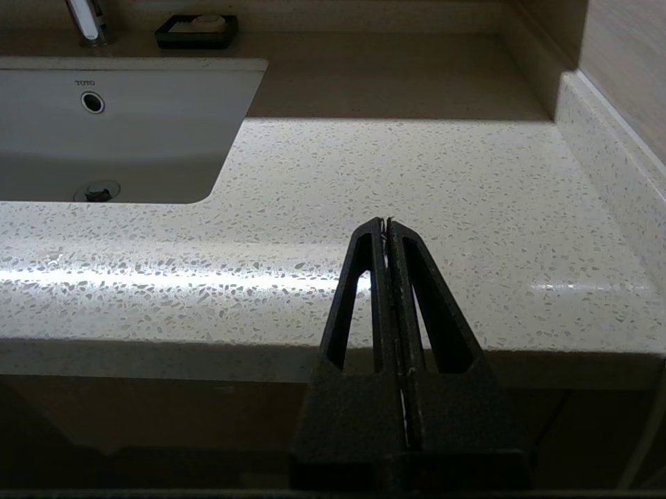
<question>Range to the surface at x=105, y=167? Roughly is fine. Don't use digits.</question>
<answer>Sixty centimetres</answer>
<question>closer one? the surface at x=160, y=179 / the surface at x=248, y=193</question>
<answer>The surface at x=248, y=193</answer>
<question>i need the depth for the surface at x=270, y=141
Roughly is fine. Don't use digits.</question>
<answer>Thirty-nine centimetres</answer>
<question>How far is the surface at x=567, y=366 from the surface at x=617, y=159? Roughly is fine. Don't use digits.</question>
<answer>Fifteen centimetres</answer>
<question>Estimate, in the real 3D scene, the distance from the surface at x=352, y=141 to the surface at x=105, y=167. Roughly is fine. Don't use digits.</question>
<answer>Thirty-eight centimetres</answer>
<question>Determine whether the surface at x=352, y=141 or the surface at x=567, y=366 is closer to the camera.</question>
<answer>The surface at x=567, y=366</answer>
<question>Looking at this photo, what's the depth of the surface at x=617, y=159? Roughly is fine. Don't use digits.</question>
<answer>Twenty-nine centimetres</answer>
